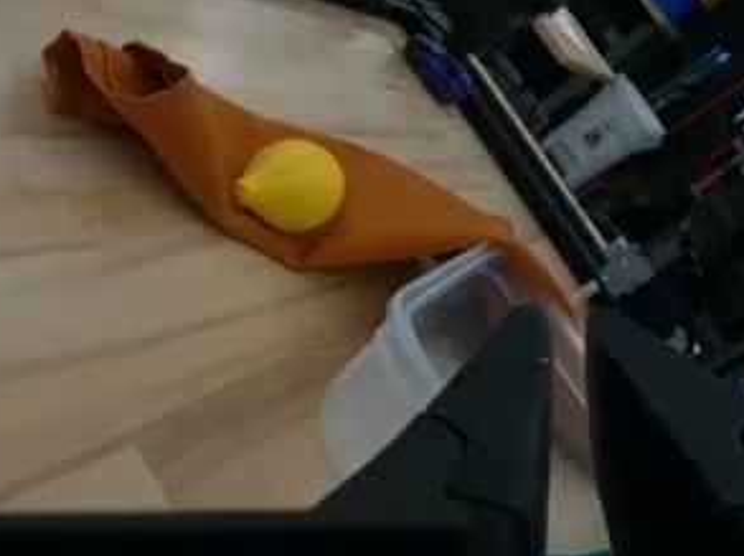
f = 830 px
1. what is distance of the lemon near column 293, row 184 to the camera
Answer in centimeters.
Around 37.6 centimeters.
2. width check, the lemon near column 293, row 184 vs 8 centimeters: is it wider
Nope.
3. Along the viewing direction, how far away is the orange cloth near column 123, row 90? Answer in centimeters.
Around 31.9 centimeters.
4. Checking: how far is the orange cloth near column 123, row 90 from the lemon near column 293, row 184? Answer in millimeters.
Around 85 millimeters.
